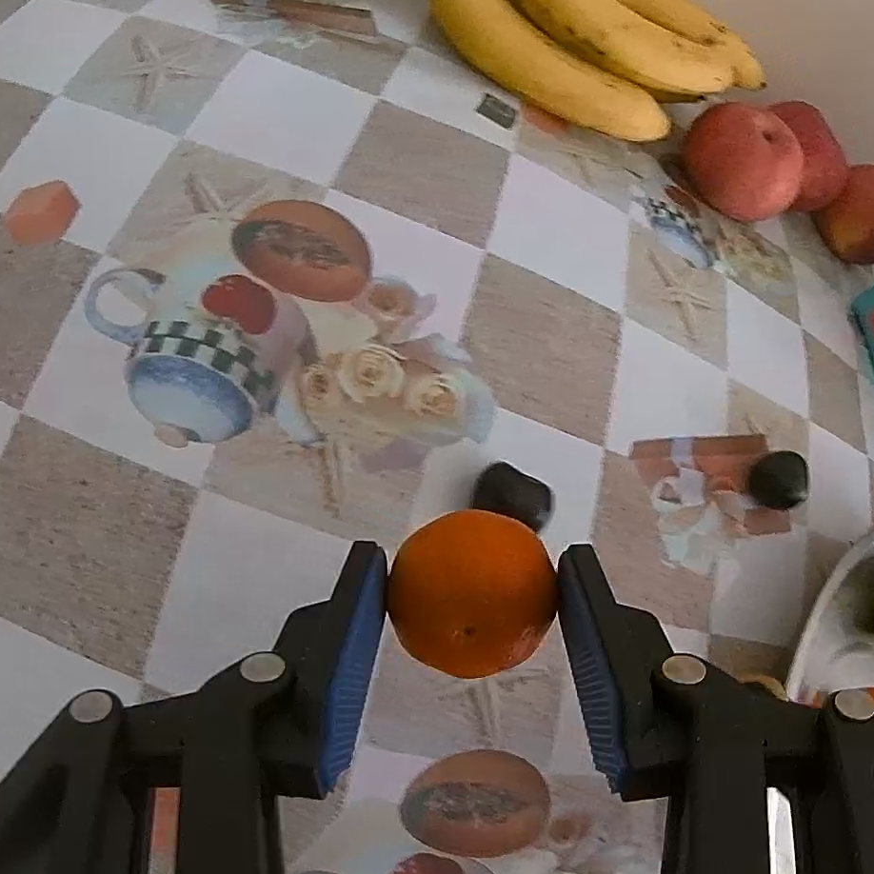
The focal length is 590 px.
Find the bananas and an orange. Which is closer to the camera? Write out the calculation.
Bananas: pixel (550, 10), depth ≈ 24.3 cm
Orange: pixel (472, 590), depth ≈ 10.9 cm
Comparison: 10.9 < 24.3
Closer: orange
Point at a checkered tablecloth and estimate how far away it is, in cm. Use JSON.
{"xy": [93, 495], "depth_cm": 14.8}
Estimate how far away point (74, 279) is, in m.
0.165
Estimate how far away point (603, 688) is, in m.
0.079
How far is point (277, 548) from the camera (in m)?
0.166
